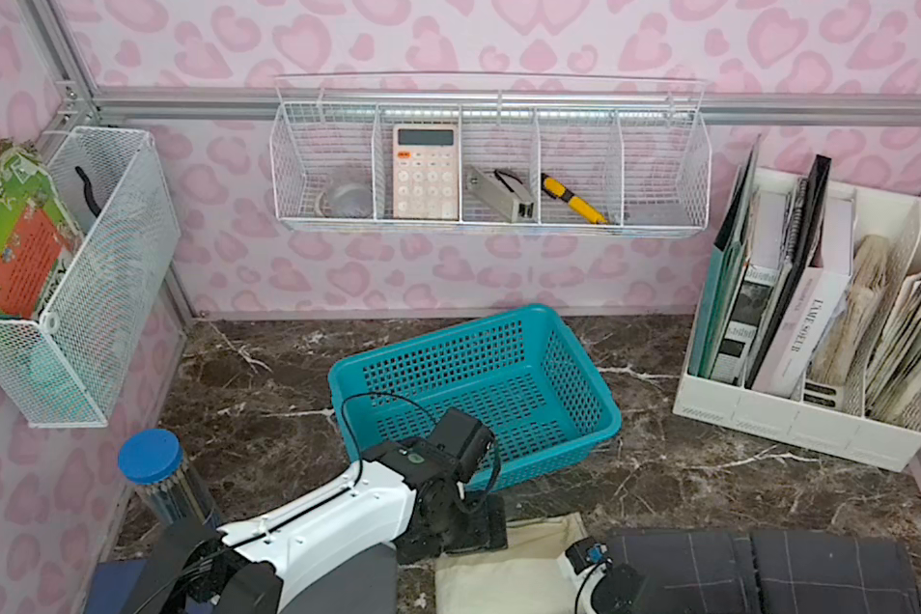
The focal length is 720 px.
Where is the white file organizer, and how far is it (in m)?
(830, 313), 0.948 m
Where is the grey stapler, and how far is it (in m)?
(508, 200), 0.913 m
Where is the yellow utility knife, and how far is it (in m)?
(587, 212), 0.988 m
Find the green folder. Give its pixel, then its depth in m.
(725, 268), 0.893 m
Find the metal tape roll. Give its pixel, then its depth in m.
(350, 203), 0.982 m
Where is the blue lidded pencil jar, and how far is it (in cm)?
(152, 461), 80.8 cm
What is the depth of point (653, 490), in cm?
101.7
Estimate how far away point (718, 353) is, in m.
1.065
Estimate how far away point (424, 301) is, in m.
1.261
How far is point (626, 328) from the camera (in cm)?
122.0
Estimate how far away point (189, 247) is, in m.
1.172
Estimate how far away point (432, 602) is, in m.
0.906
